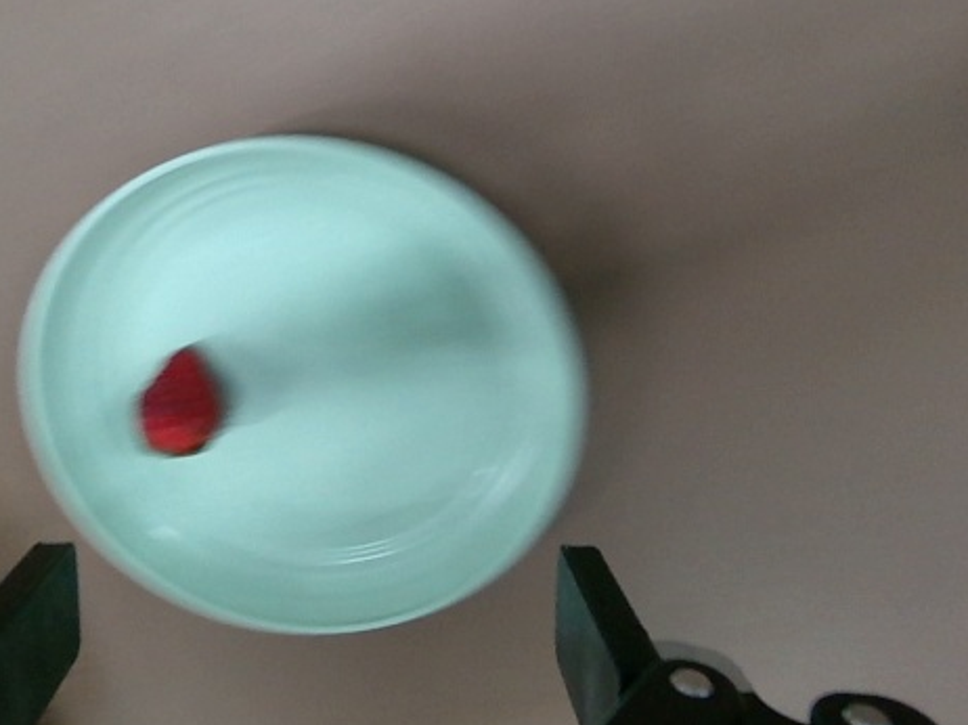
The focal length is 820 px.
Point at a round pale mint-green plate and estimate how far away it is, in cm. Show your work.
Pixel: (386, 350)
Edge pixels: (19, 385), (585, 385)
Size in the image = 585 − 19 = 566 px
Real size ≈ 19.9 cm
Distance from the camera = focal length × real size / size in the image = 820 × 19.9 / 566 = 28.8 cm
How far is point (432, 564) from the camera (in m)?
0.315
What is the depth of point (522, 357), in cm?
28.8
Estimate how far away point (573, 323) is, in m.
0.296
